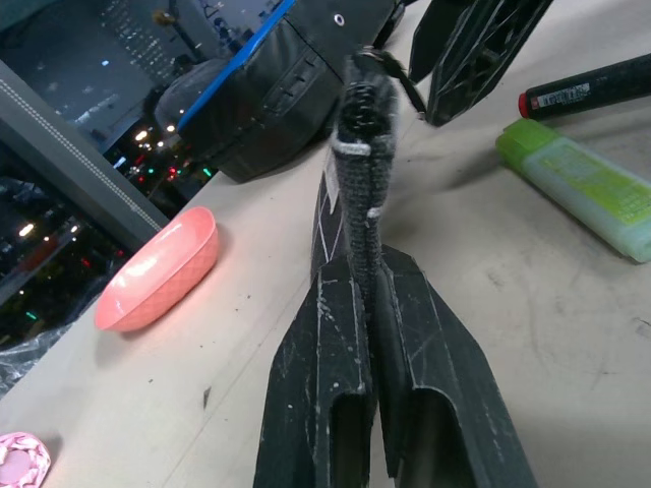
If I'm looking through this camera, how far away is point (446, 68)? approx. 6.6 inches
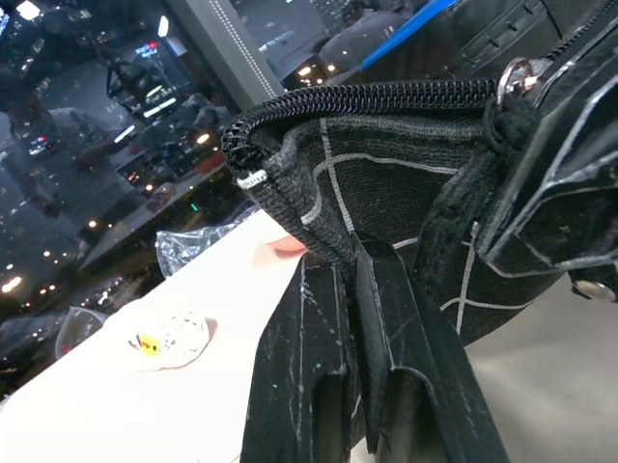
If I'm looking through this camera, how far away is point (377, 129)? approx. 3.3 inches
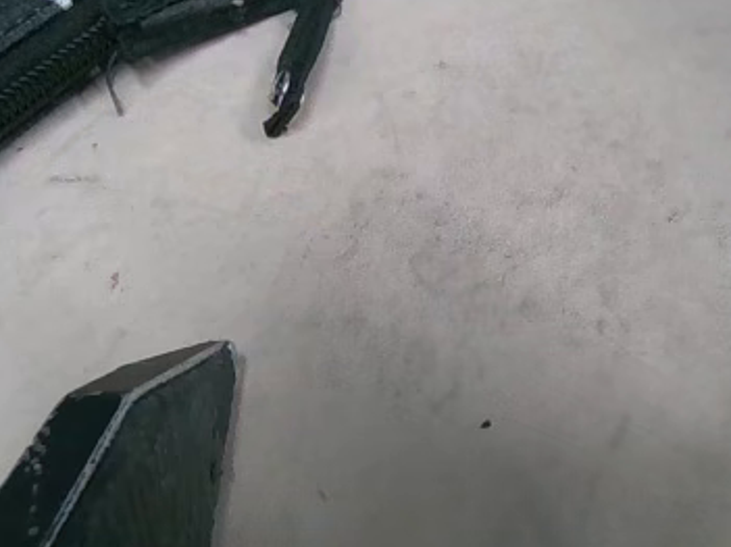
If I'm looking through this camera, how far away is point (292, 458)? approx. 4.0 inches
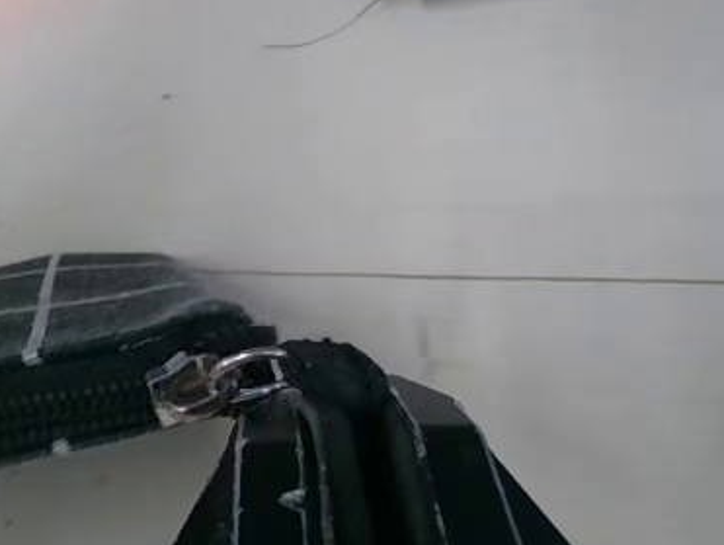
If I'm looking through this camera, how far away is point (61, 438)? approx. 3.9 inches
